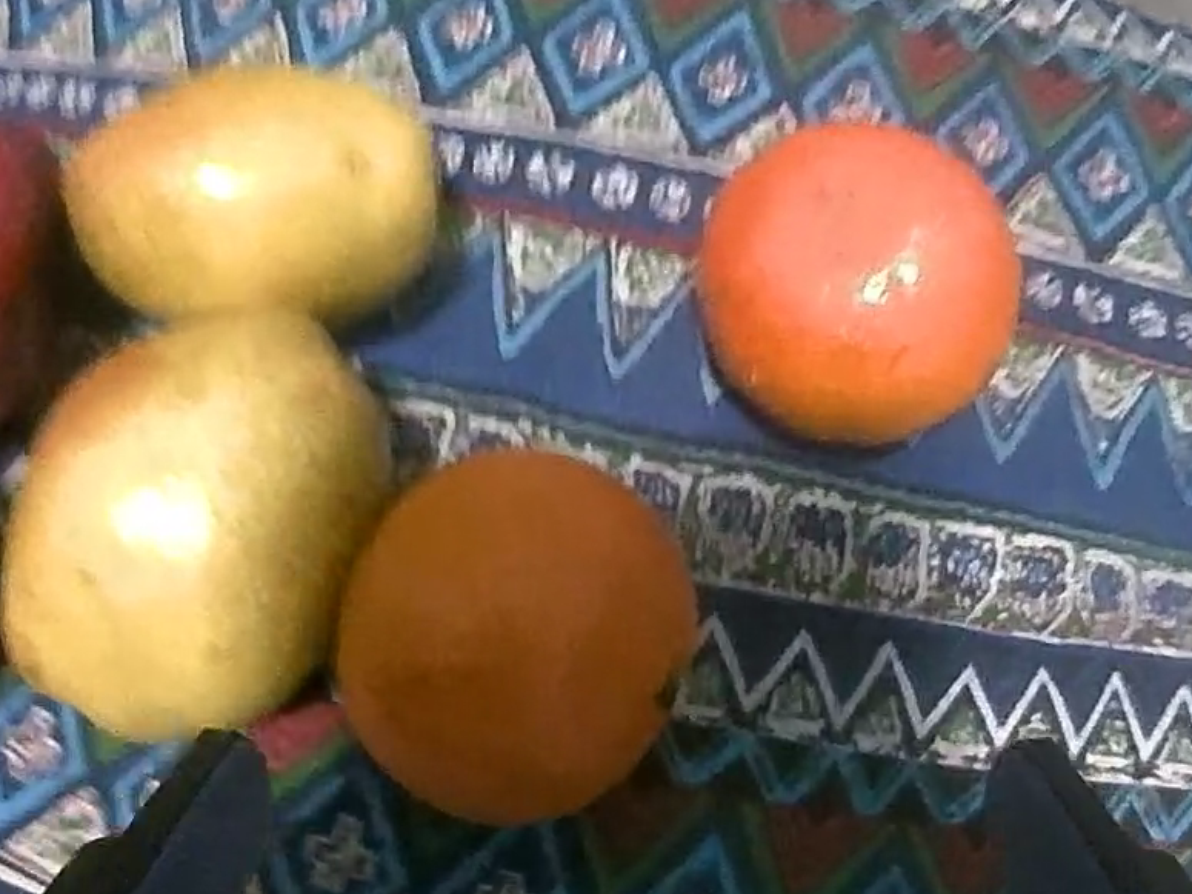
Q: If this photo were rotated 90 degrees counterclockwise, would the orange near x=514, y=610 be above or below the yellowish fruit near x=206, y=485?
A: above
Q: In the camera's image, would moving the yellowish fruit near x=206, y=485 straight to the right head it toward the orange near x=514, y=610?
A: yes
